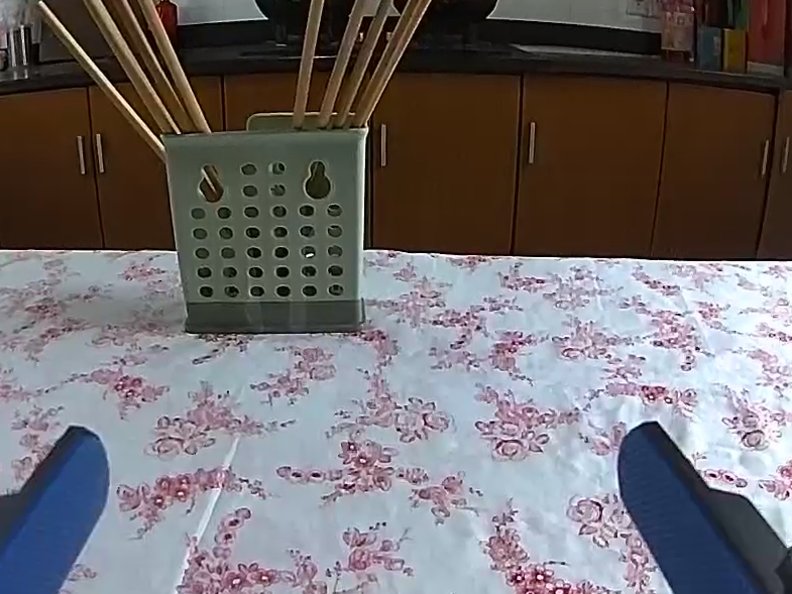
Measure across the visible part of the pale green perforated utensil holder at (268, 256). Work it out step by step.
Actual size: about 12.6 cm
Edge pixels: (173, 223), (363, 223)
Apparent size = 363 - 173 = 190 px
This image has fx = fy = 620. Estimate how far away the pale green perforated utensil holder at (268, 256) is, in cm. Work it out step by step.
Depth = focal length * actual size / apparent size = 620 * 12.6 / 190 = 41.1 cm
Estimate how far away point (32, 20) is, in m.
1.876
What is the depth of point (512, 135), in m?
1.516
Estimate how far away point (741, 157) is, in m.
1.505
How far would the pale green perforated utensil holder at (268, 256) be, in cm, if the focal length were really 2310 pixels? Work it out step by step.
Depth = focal length * actual size / apparent size = 2310 * 12.6 / 190 = 153.2 cm
